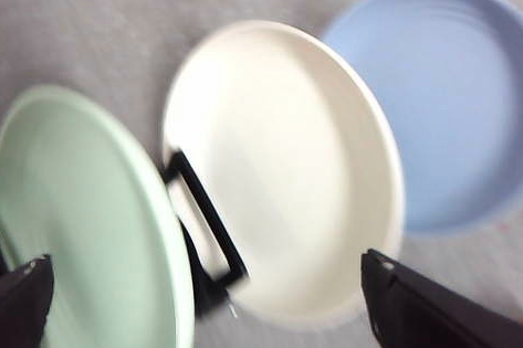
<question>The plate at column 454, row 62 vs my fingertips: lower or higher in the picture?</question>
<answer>Higher.</answer>
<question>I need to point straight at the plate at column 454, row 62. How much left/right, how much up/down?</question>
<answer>Right by 7.4 inches; up by 0.4 inches.</answer>
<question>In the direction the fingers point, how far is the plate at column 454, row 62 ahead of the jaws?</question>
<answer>About 11.2 inches.</answer>
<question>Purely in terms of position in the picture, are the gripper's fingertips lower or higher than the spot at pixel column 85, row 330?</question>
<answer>Higher.</answer>
